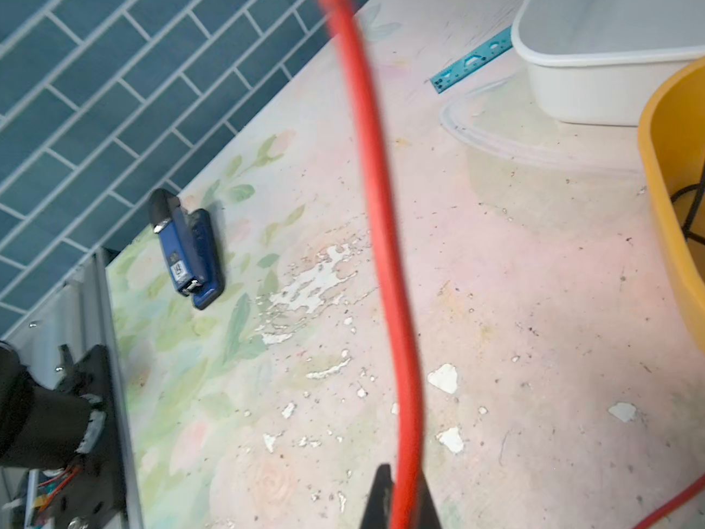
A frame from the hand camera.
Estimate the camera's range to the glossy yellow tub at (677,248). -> 14.1 centimetres.
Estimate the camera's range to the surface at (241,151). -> 54.3 centimetres.
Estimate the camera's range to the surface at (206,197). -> 52.8 centimetres.
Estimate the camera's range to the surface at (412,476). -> 8.4 centimetres.
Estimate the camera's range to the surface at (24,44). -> 47.7 centimetres.
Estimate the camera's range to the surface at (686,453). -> 15.5 centimetres.
